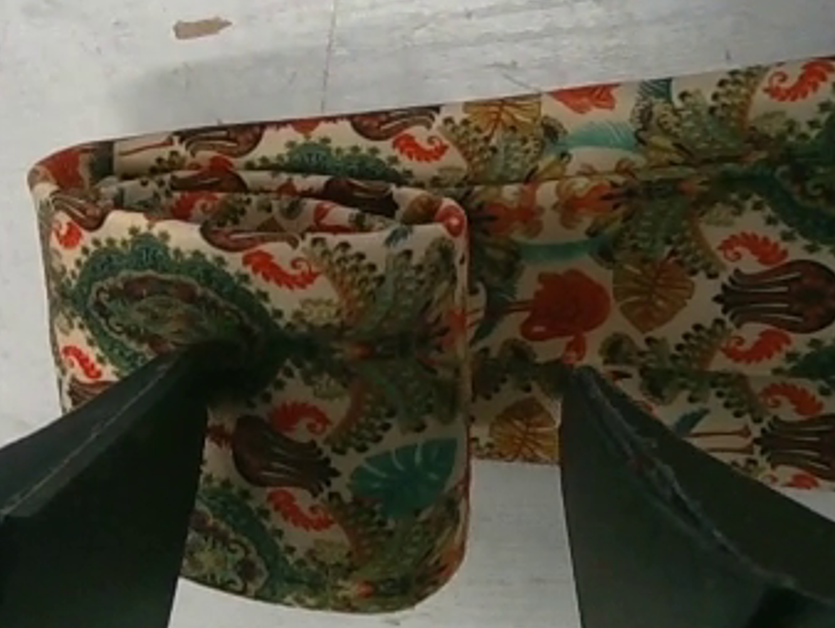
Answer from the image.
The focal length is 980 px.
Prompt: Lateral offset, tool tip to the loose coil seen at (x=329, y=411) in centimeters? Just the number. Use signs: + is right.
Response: -0.6

